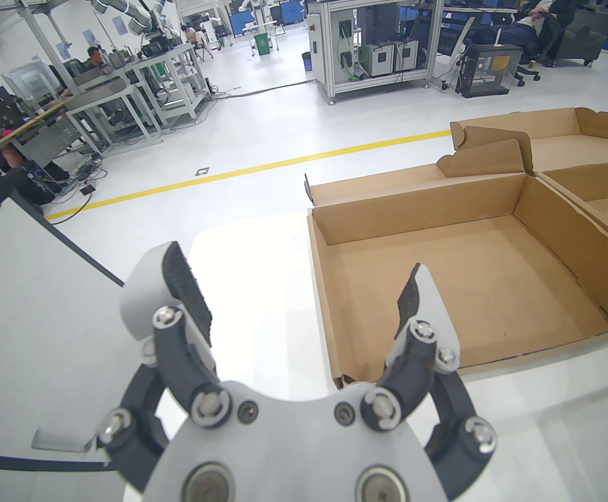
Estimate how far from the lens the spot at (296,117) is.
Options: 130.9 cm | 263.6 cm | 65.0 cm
263.6 cm
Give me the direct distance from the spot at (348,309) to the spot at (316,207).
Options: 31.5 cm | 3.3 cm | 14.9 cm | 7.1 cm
14.9 cm
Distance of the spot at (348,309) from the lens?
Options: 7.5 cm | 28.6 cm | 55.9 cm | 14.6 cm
28.6 cm
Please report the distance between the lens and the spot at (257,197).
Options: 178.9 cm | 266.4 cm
178.9 cm
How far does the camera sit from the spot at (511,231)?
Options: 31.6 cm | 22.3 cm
31.6 cm
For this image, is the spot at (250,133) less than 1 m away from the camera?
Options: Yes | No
No
